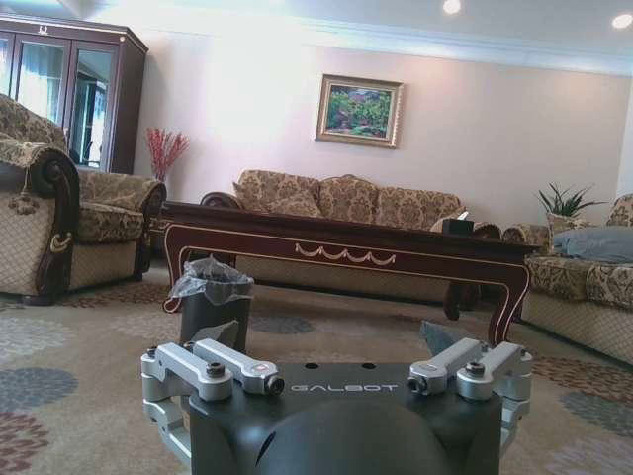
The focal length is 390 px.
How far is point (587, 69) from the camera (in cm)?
376.5
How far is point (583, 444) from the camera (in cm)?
95.3
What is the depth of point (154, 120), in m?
3.910
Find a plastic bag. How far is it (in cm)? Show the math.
Pixel: (223, 284)
Opposite edges: (182, 276), (251, 287)
Size in the image = √((251 - 182)² + (287 - 276)²) = 70 px
Real size ≈ 22.0 cm
Distance from the camera = focal length × real size / size in the image = 390 × 22.0 / 70 = 122.6 cm
